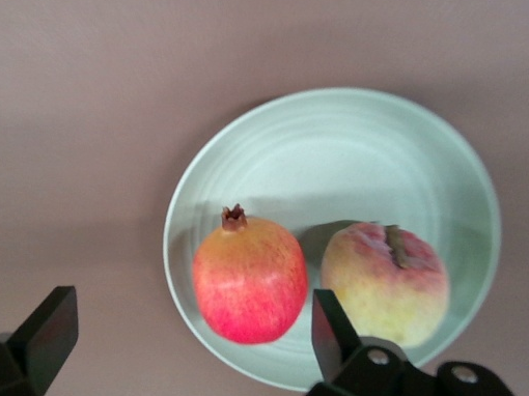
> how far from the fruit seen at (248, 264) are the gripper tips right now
Approximately 7.3 cm
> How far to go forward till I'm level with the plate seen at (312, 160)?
Approximately 13.0 cm
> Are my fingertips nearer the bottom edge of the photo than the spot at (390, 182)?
Yes
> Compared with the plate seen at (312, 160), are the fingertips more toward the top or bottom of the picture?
Bottom
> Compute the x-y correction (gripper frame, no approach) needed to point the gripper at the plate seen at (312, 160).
Right 7.5 cm; up 3.9 cm
